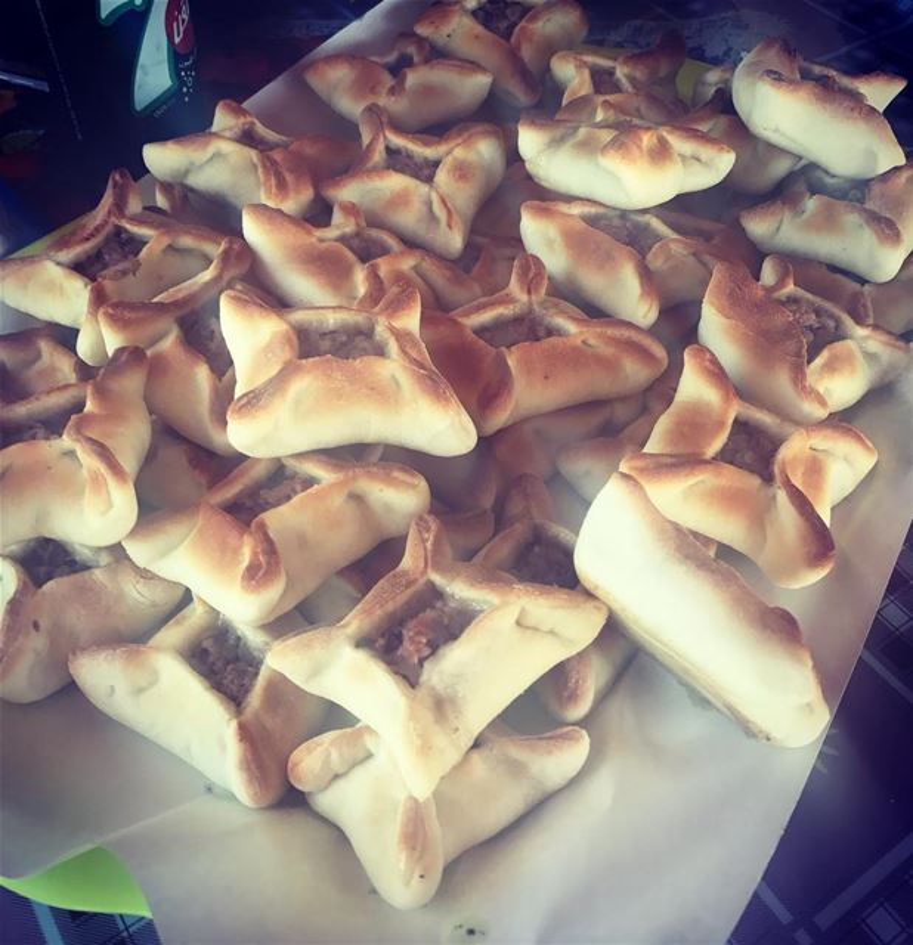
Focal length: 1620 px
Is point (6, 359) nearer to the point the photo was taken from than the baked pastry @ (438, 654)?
no
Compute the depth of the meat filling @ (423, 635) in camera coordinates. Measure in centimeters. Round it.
approximately 42 cm
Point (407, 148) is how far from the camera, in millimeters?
approximately 557 mm
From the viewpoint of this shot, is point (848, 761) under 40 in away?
yes
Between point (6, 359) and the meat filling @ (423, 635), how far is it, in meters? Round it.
approximately 0.17 m
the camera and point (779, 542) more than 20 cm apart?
yes
